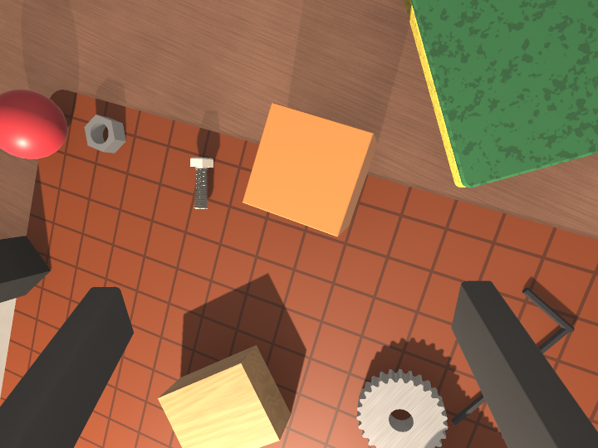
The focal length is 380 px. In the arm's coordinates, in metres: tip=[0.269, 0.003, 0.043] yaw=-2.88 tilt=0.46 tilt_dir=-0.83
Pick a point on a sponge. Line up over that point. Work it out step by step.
Sponge: pixel (510, 82)
Where the gripper would land: (344, 240)
Offset right in the picture ≈ 0.073 m
Offset up in the picture ≈ 0.072 m
Picture right, in the arm's axes = (cos(yaw), sin(yaw)) = (cos(-2.88), sin(-2.88)) = (-0.966, -0.259)
Picture up, in the arm's axes = (-sin(yaw), cos(yaw)) = (0.259, -0.966)
Move = offset right × picture right + offset up × picture up = 0.073 × (-0.966, -0.259) + 0.072 × (0.259, -0.966) = (-0.052, -0.088) m
Target = tip + move = (0.269, 0.003) + (-0.052, -0.088) = (0.217, -0.085) m
Length of the move = √((-0.052)² + (-0.088)²) = 0.102 m
Lined up before moving (within 0.02 m)? 0.102 ≥ 0.02, so no
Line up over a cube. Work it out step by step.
Cube: pixel (310, 169)
Where the gripper would land: (344, 240)
Offset right in the picture ≈ -0.010 m
Offset up in the picture ≈ 0.038 m
Picture right, in the arm's axes = (cos(yaw), sin(yaw)) = (cos(-2.88), sin(-2.88)) = (-0.966, -0.259)
Picture up, in the arm's axes = (-sin(yaw), cos(yaw)) = (0.259, -0.966)
Move = offset right × picture right + offset up × picture up = -0.010 × (-0.966, -0.259) + 0.038 × (0.259, -0.966) = (0.020, -0.034) m
Target = tip + move = (0.269, 0.003) + (0.020, -0.034) = (0.289, -0.031) m
Length of the move = √(0.020² + (-0.034)²) = 0.039 m
Lined up before moving (within 0.02 m)? 0.039 ≥ 0.02, so no
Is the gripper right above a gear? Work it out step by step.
Gear: pixel (408, 398)
Where the gripper would land: (344, 240)
Offset right in the picture ≈ 0.033 m
Offset up in the picture ≈ -0.081 m
Picture right, in the arm's axes = (cos(yaw), sin(yaw)) = (cos(-2.88), sin(-2.88)) = (-0.966, -0.259)
Picture up, in the arm's axes = (-sin(yaw), cos(yaw)) = (0.259, -0.966)
Move = offset right × picture right + offset up × picture up = 0.033 × (-0.966, -0.259) + (-0.081) × (0.259, -0.966) = (-0.053, 0.070) m
Target = tip + move = (0.269, 0.003) + (-0.053, 0.070) = (0.216, 0.073) m
Length of the move = √((-0.053)² + 0.070²) = 0.088 m
Lined up (within 0.02 m)? 0.088 ≥ 0.02, so no
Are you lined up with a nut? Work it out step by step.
Nut: pixel (97, 133)
Where the gripper would land: (344, 240)
Offset right in the picture ≈ -0.151 m
Offset up in the picture ≈ 0.064 m
Picture right, in the arm's axes = (cos(yaw), sin(yaw)) = (cos(-2.88), sin(-2.88)) = (-0.966, -0.259)
Picture up, in the arm's axes = (-sin(yaw), cos(yaw)) = (0.259, -0.966)
Move = offset right × picture right + offset up × picture up = -0.151 × (-0.966, -0.259) + 0.064 × (0.259, -0.966) = (0.162, -0.023) m
Target = tip + move = (0.269, 0.003) + (0.162, -0.023) = (0.431, -0.020) m
Length of the move = √(0.162² + (-0.023)²) = 0.164 m
Lined up (within 0.02 m)? 0.164 ≥ 0.02, so no
